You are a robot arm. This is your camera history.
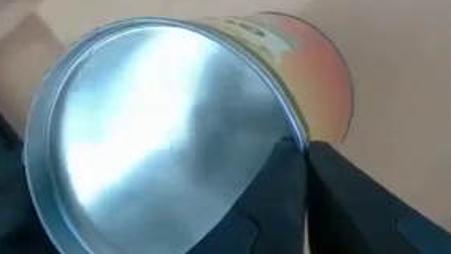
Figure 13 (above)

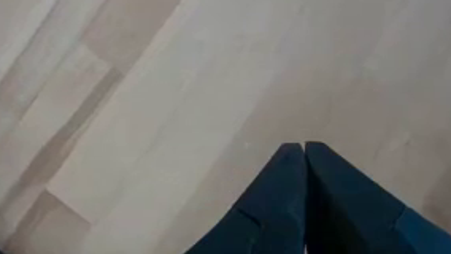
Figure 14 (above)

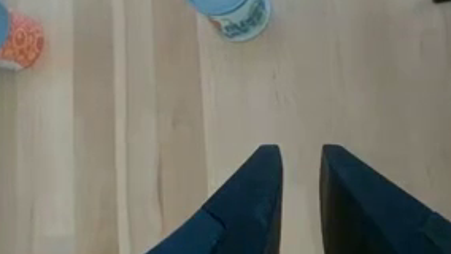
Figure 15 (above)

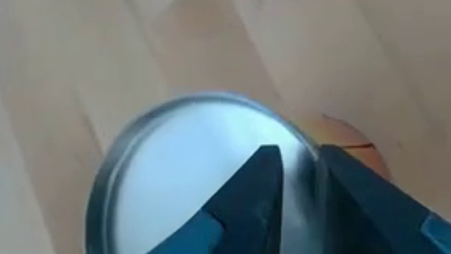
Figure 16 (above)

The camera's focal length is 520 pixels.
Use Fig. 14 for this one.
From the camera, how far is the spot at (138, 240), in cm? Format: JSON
{"estimate_cm": 40.2}

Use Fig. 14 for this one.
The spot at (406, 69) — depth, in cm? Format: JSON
{"estimate_cm": 37.9}

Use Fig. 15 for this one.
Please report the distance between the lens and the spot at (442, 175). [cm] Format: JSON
{"estimate_cm": 44.7}

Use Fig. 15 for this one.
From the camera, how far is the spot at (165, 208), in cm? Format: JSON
{"estimate_cm": 51.1}

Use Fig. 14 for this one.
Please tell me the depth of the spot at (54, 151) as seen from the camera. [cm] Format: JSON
{"estimate_cm": 40.6}

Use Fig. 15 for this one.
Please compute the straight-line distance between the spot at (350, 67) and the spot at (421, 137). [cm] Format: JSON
{"estimate_cm": 9.1}

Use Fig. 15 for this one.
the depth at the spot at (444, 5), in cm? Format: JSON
{"estimate_cm": 46.3}

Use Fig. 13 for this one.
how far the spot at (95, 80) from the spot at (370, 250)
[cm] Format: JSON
{"estimate_cm": 9.1}

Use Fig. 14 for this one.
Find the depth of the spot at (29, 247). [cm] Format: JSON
{"estimate_cm": 41.0}

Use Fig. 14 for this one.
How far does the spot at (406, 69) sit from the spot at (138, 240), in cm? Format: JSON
{"estimate_cm": 24.1}

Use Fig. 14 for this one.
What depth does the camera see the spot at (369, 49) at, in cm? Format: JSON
{"estimate_cm": 38.1}

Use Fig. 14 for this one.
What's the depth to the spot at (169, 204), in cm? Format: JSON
{"estimate_cm": 39.9}

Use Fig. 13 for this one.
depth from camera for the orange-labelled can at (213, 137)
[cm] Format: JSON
{"estimate_cm": 13.2}

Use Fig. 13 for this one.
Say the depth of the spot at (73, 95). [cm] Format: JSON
{"estimate_cm": 13.5}

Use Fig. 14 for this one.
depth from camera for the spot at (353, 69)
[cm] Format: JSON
{"estimate_cm": 38.3}

